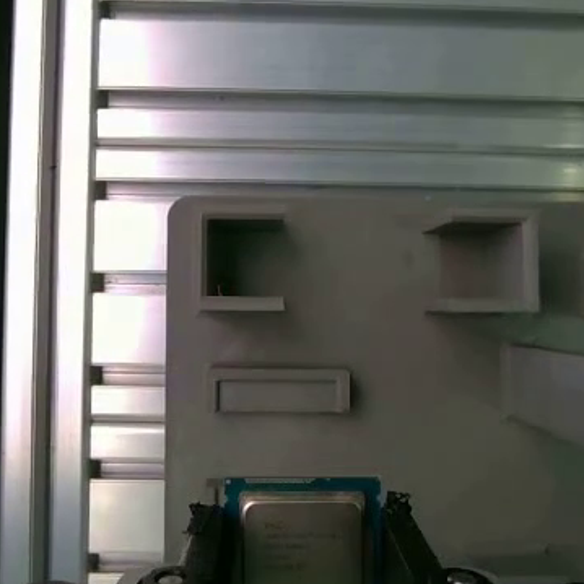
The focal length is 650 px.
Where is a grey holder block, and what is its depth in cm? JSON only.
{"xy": [487, 244], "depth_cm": 26.8}
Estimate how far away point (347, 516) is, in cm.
14.8
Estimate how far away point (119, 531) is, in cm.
27.4
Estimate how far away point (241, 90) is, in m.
0.280
